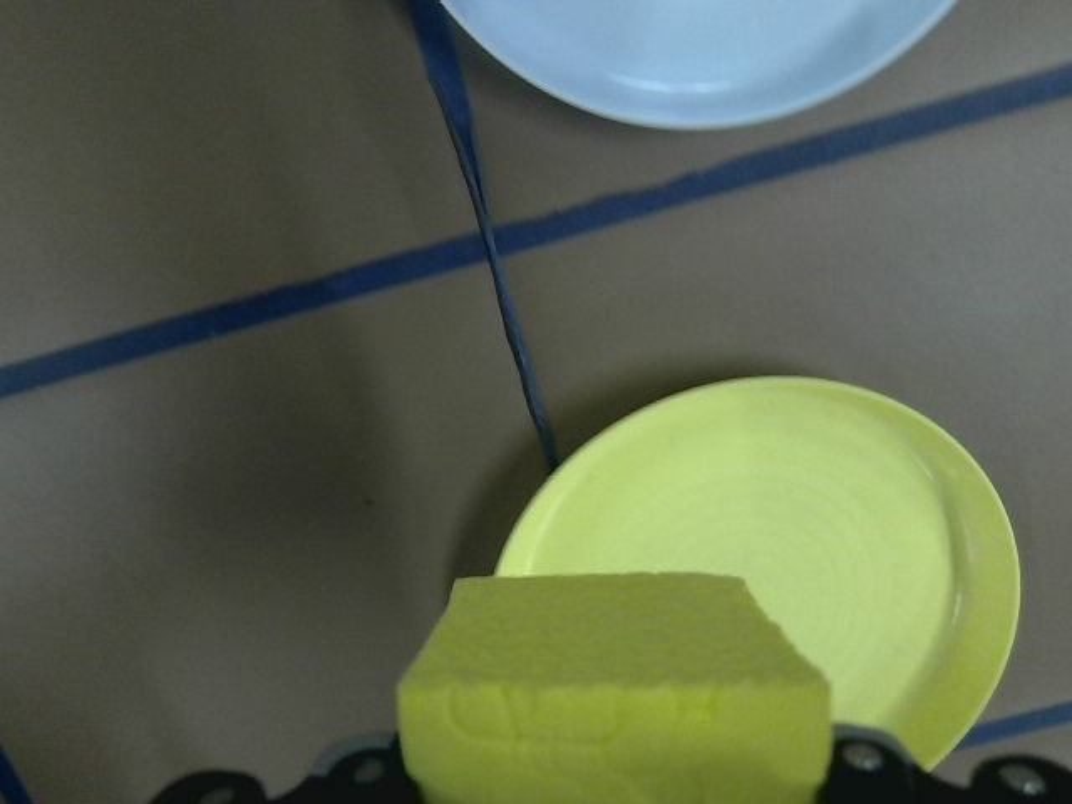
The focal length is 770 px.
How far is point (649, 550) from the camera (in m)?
0.285
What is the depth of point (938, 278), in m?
0.264
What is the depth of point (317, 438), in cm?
27.0
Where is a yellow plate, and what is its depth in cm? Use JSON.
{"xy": [838, 520], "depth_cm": 28.4}
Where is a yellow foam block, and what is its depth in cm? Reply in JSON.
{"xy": [612, 687], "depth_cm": 10.6}
